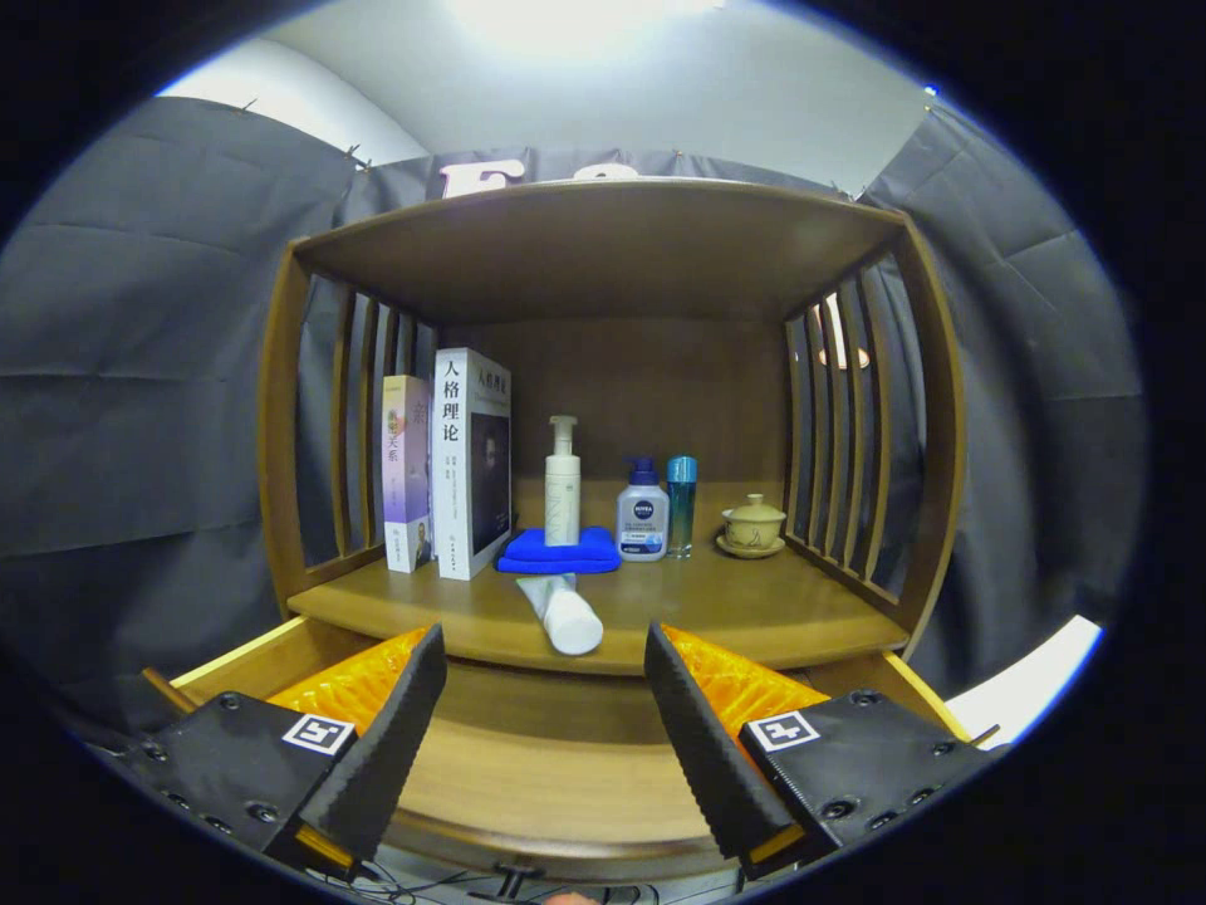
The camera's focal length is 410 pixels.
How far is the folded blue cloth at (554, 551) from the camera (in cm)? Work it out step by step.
True size ≈ 12.3 cm
Edges: (502, 552), (615, 550)
Size in the image = sqrt((615 - 502)^2 + (552 - 550)^2) = 113 px
Depth = focal length * true size / size in the image = 410 * 12.3 / 113 = 44.6 cm
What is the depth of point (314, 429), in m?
0.83
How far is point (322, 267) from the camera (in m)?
0.33
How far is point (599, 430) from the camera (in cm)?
58.2
